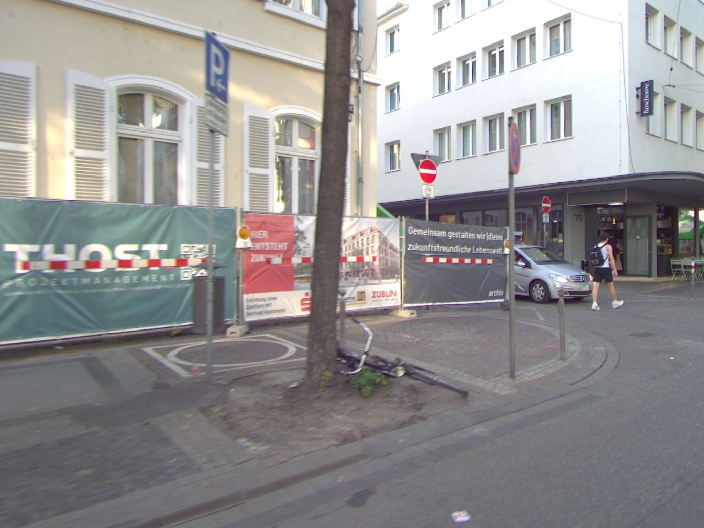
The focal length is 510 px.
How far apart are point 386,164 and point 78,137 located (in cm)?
2222

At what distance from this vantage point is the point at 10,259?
6.67 metres

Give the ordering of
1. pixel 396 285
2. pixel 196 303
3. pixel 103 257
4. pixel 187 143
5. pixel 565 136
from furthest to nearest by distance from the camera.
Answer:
pixel 565 136 > pixel 396 285 > pixel 187 143 > pixel 103 257 > pixel 196 303

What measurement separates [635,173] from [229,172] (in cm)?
1346

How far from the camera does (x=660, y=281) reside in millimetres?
18191

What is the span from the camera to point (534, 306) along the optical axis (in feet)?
40.7

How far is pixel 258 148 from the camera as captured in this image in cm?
926

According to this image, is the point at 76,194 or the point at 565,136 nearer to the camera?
the point at 76,194

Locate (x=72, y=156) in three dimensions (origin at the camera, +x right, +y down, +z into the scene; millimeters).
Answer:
(-4019, -1510, 7585)

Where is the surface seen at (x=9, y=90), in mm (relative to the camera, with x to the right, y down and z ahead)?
(-4635, -2275, 7147)

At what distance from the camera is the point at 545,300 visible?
1332cm

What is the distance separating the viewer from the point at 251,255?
28.4 feet

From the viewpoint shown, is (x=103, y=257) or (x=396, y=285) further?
(x=396, y=285)

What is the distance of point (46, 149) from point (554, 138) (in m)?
17.8

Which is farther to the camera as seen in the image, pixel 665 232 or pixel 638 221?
pixel 665 232

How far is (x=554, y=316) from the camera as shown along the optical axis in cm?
1075

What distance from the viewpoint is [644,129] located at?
703 inches

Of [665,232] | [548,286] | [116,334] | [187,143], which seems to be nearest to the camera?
[116,334]

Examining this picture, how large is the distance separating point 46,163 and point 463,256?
26.3 feet

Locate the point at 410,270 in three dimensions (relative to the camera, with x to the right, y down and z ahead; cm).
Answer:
(123, 12, 1059)

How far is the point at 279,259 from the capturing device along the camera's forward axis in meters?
8.83

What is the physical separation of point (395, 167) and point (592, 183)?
490 inches

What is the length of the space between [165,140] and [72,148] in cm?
138
